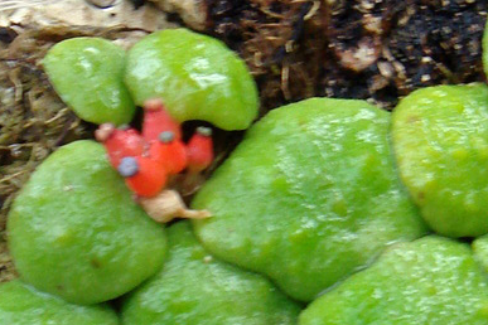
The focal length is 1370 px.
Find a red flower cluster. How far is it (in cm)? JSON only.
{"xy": [155, 151], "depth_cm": 16.7}
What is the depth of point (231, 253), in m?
0.168
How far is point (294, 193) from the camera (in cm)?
16.8
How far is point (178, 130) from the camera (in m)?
0.169
